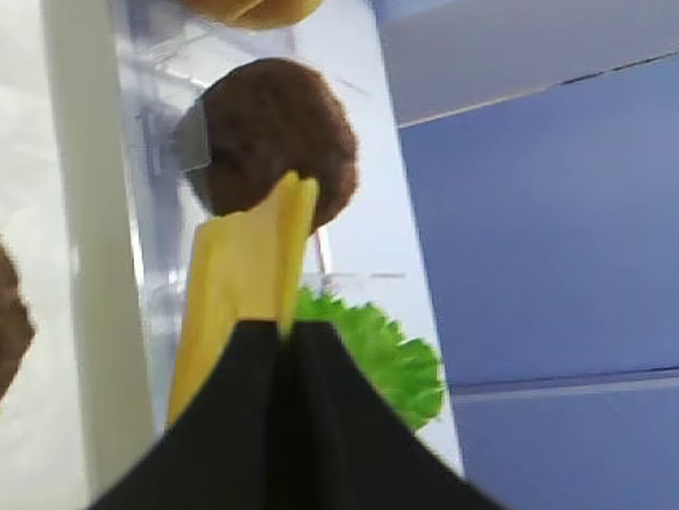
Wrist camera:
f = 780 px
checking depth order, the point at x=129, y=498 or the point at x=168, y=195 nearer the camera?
The point at x=129, y=498 is nearer the lens.
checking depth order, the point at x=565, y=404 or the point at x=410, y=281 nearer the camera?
The point at x=410, y=281 is nearer the lens.
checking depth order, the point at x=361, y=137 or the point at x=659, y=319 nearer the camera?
The point at x=361, y=137 is nearer the lens.
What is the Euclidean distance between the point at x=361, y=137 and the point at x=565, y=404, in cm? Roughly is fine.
About 65 cm.
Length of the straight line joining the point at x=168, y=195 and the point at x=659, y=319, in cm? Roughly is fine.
Roughly 85 cm.
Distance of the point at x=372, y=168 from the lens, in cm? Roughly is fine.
The camera is 62 cm from the point at x=372, y=168.
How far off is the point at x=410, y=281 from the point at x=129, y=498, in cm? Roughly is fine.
Around 58 cm, point to point.
